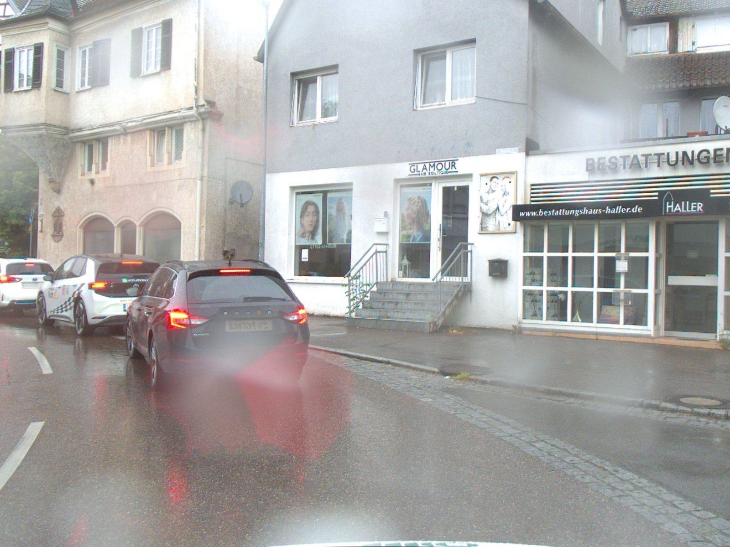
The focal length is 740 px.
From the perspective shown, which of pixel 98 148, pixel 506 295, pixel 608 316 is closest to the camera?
pixel 608 316

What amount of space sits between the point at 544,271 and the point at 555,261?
662 millimetres

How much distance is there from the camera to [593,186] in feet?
49.0

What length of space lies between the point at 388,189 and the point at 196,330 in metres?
10.4

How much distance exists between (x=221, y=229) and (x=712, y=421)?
16945 millimetres

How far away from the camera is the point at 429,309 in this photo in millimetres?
15711

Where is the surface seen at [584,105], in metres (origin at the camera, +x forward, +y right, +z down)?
(19.17, 5.75, -4.19)

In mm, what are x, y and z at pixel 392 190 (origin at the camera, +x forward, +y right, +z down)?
(17705, 663, -1907)

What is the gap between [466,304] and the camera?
1651 cm

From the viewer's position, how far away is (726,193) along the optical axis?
13.4 metres

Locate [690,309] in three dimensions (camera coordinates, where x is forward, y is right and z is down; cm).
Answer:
(1795, 800, 84)

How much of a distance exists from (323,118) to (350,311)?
4.93m

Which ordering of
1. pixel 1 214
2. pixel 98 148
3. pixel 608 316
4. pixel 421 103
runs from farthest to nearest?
pixel 1 214 > pixel 98 148 > pixel 421 103 > pixel 608 316

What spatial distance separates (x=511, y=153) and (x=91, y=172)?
16.4 meters

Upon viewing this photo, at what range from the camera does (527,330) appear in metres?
15.2

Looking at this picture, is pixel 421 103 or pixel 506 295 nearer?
pixel 506 295

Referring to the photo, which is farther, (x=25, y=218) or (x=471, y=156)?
(x=25, y=218)

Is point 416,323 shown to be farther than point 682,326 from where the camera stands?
No

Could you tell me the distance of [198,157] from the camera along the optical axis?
22.1 metres

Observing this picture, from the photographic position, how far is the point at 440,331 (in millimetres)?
15111

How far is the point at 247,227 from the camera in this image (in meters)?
23.3

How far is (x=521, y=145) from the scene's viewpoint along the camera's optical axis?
51.7 feet

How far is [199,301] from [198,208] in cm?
1440
